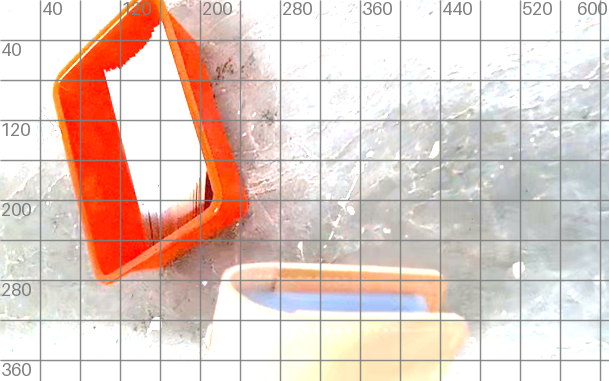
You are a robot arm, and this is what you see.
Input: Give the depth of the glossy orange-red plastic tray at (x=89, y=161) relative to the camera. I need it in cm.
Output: 29.2 centimeters
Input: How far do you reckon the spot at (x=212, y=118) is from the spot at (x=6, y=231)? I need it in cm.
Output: 22.8 centimeters
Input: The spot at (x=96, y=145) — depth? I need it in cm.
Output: 30.2 centimeters
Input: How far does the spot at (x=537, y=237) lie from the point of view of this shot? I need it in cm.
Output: 19.9 centimeters
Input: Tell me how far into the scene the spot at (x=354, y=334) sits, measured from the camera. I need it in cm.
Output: 11.5 centimeters
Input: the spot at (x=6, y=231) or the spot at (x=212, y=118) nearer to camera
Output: the spot at (x=212, y=118)
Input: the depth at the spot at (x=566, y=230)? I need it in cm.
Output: 19.5 centimeters
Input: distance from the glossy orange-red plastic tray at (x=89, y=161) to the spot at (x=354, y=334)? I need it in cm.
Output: 23.2 centimeters
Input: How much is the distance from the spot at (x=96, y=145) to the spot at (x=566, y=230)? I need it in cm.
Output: 26.1 centimeters
